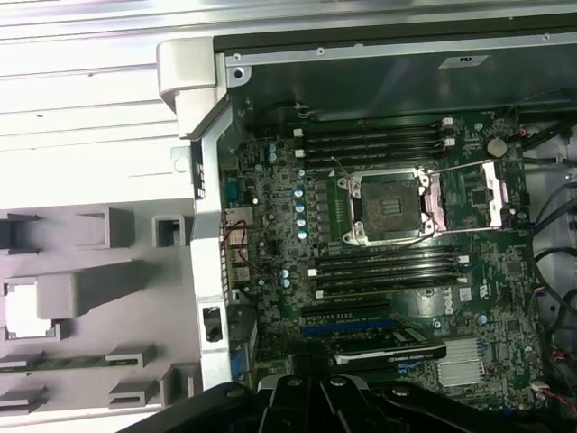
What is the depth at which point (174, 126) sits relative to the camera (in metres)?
0.377

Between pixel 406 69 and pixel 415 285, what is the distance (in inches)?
8.07

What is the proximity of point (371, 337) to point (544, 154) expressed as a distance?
27.8cm

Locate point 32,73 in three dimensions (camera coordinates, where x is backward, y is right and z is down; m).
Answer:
(-0.376, -0.273, -0.157)

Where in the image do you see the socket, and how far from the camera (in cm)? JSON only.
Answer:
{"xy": [388, 205], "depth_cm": 35.8}

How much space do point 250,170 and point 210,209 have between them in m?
0.145

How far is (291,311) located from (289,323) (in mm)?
12

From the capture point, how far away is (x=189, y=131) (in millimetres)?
211

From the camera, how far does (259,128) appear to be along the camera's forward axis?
0.360 m

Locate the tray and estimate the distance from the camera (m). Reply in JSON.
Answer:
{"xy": [90, 290], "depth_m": 0.247}

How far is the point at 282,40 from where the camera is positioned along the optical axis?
0.688 feet

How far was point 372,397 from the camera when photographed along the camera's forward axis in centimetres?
11.0

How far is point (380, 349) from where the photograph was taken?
289 millimetres

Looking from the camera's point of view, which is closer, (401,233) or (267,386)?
(267,386)

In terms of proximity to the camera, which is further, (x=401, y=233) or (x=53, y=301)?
(x=401, y=233)

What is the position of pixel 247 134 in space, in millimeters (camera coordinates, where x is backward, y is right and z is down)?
(-360, -41, -87)

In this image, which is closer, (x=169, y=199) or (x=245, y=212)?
(x=245, y=212)

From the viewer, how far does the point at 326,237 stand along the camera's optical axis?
35.3cm

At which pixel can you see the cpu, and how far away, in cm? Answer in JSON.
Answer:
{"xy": [28, 308], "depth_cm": 34.6}

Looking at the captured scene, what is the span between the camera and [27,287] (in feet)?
1.141
